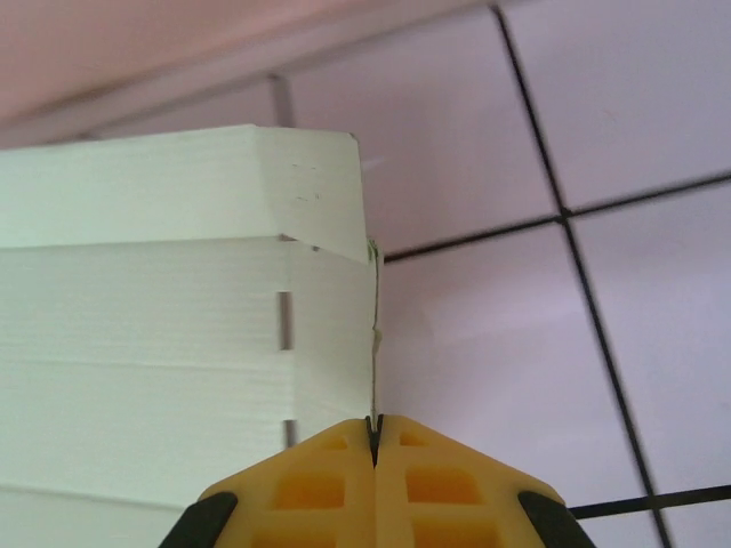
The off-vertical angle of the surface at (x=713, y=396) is 90°.
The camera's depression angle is 73°.
